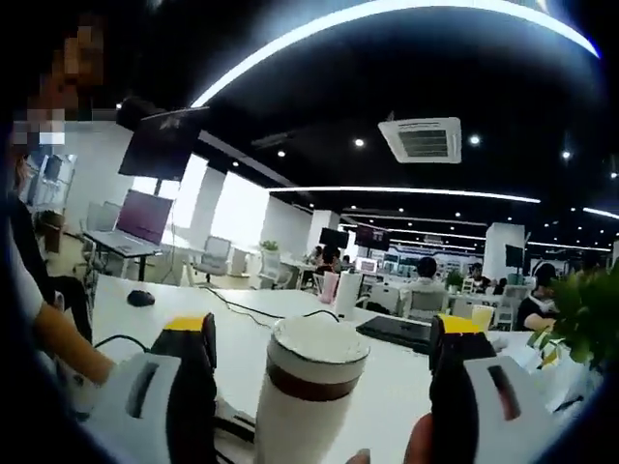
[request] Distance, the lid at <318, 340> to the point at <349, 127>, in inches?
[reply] I get 120.4 in.
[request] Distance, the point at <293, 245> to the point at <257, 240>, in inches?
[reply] I get 49.2 in.
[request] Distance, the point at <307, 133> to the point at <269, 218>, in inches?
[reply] I get 130.3 in.
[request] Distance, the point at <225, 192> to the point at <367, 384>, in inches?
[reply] I get 206.8 in.
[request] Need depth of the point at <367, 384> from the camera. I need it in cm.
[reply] About 33.4 cm from the camera.
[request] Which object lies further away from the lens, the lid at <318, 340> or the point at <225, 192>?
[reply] The point at <225, 192> lies farther out.
